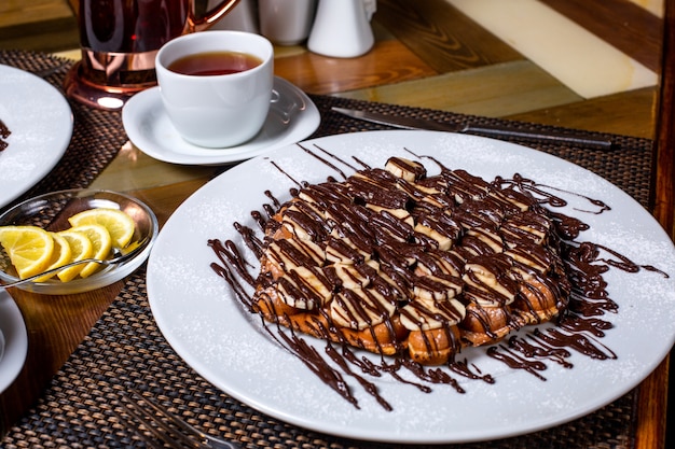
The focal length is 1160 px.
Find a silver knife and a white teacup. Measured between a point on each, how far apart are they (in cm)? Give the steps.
Silver knife: pixel (477, 130), depth ≈ 86.8 cm
White teacup: pixel (217, 92), depth ≈ 79.9 cm
Difference across the image ≈ 18.8 cm
Depth difference = 86.8 - 79.9 = 6.9 cm
Straight-line distance = √(difference across the image² + depth difference²) = √(18.8² + 6.9²) = 20.0 cm
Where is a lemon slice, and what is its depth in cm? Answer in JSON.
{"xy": [109, 222], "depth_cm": 74.4}
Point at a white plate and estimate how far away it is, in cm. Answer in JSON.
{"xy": [176, 150], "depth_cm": 83.4}
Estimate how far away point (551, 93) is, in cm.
94.7
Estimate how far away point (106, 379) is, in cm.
65.6
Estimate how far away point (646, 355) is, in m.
0.63
